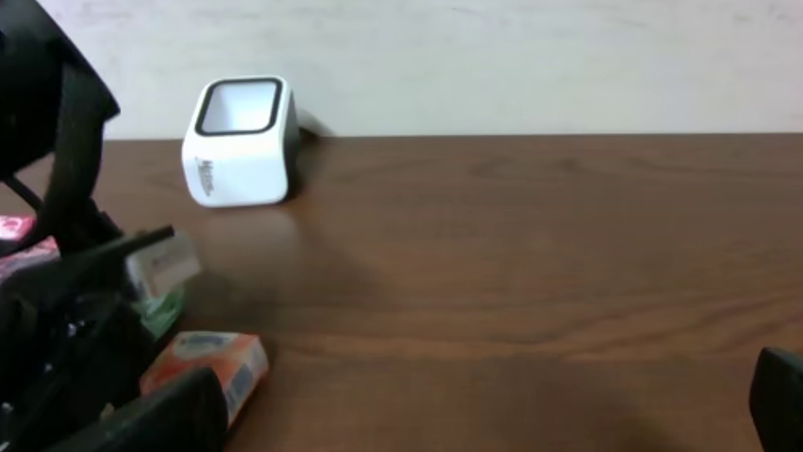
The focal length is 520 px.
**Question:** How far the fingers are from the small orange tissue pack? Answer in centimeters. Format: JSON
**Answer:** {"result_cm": 24.8}

